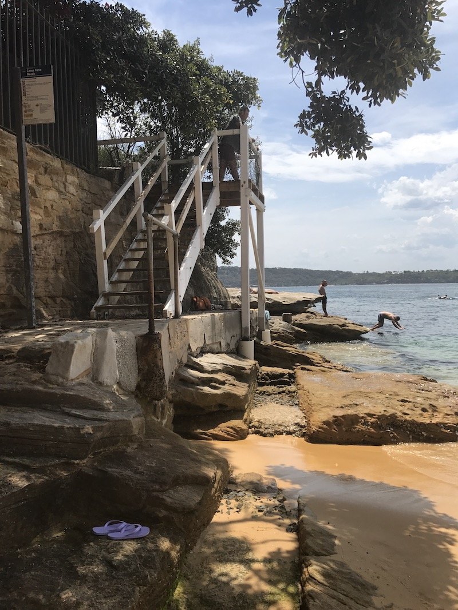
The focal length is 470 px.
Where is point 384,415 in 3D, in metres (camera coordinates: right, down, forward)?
(1.90, 1.35, 5.72)

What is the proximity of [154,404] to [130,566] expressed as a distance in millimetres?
2273

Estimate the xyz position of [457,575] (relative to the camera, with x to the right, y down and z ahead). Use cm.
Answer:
(130, 154, 267)

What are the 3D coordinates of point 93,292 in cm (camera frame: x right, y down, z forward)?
(-217, -20, 749)

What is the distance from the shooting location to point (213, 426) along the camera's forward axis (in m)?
5.28

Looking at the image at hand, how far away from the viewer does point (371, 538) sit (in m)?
3.04

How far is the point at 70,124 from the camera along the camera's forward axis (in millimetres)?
7602

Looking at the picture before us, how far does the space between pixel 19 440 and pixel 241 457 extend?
2.52m

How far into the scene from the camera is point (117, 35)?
8.61 meters

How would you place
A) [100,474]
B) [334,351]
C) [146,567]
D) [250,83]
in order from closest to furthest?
1. [146,567]
2. [100,474]
3. [250,83]
4. [334,351]

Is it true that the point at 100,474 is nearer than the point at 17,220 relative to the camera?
Yes

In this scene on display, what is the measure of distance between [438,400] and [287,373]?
2.73 meters

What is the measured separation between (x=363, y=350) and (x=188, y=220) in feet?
32.9

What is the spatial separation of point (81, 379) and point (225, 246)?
1151cm

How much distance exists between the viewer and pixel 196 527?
2.84 metres

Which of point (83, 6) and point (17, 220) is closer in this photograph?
point (17, 220)

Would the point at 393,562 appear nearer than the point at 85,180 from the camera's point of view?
Yes

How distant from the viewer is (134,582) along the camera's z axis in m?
2.07

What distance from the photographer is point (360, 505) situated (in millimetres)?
3604

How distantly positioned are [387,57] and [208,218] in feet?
16.0

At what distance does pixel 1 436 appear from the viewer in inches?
101

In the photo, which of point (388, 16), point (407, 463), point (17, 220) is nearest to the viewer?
point (388, 16)

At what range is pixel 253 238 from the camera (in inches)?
347
